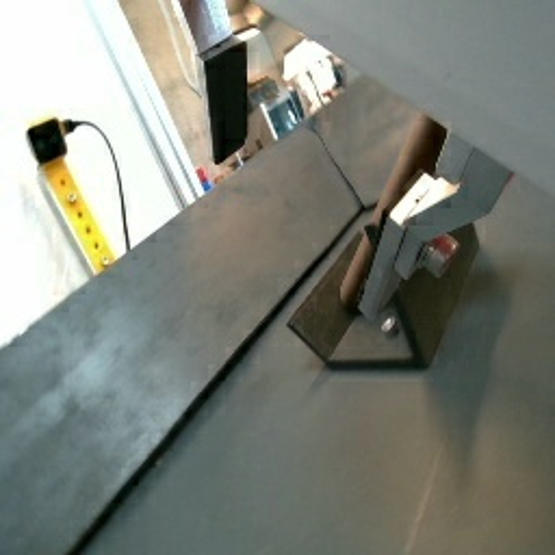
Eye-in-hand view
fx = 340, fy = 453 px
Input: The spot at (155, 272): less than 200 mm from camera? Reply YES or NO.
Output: NO
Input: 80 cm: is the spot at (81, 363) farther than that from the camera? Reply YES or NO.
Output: NO
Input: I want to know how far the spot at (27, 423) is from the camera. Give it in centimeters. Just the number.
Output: 32.3
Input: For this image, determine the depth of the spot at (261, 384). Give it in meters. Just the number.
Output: 0.312
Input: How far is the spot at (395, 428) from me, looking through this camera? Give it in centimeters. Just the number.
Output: 18.3
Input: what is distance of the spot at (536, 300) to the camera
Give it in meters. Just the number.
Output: 0.190
